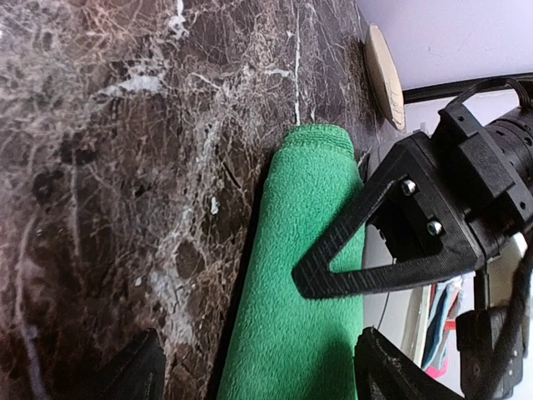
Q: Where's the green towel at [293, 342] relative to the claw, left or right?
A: right
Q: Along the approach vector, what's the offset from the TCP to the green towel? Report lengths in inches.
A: 0.4
